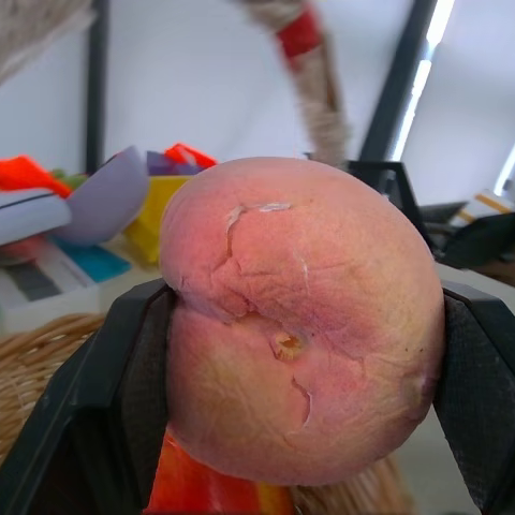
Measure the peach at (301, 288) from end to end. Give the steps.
Actual size ≈ 6.7 cm
Opposite edges: (295, 159), (312, 484)
Size in the image = √((312 - 295)² + (484 - 159)²) = 325 px
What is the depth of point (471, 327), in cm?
7.4
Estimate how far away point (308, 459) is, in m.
0.078
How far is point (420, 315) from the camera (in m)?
0.078
